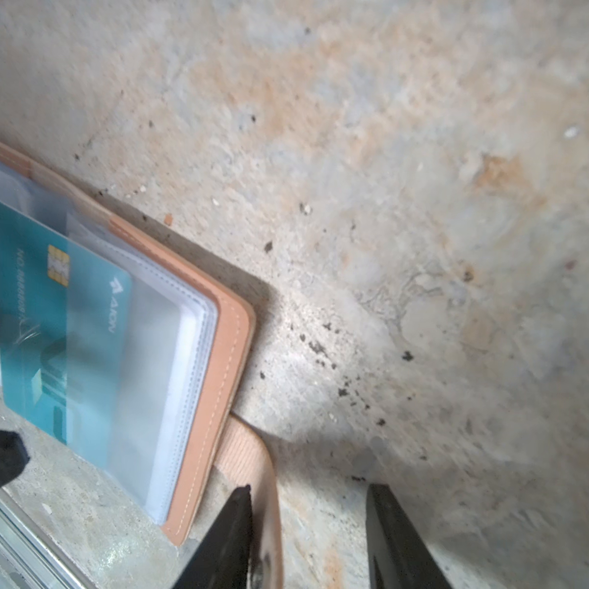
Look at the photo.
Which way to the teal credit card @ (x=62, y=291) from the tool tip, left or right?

Left

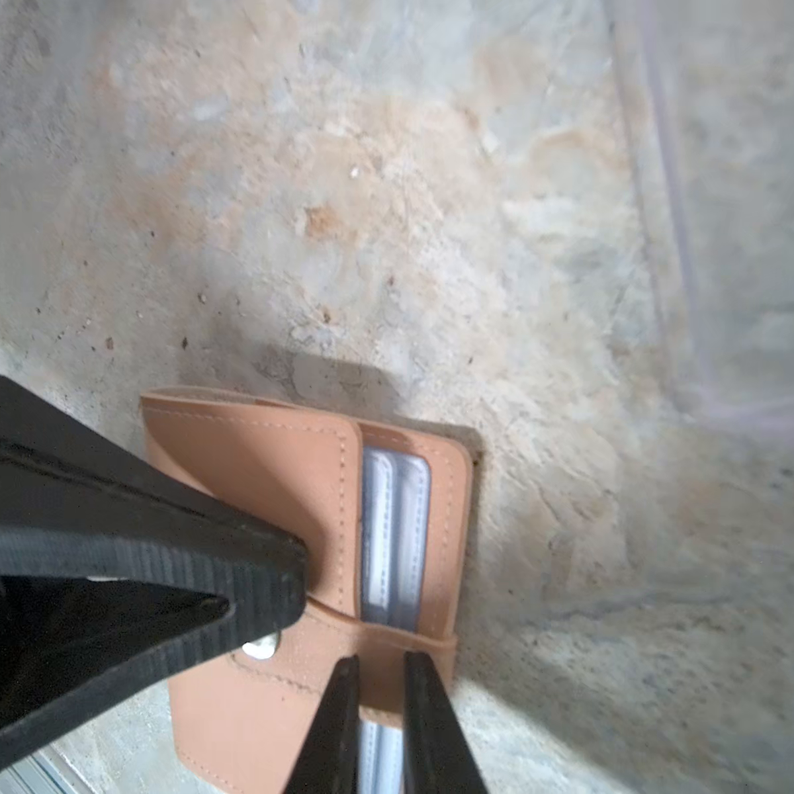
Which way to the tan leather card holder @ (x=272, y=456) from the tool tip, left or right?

Left

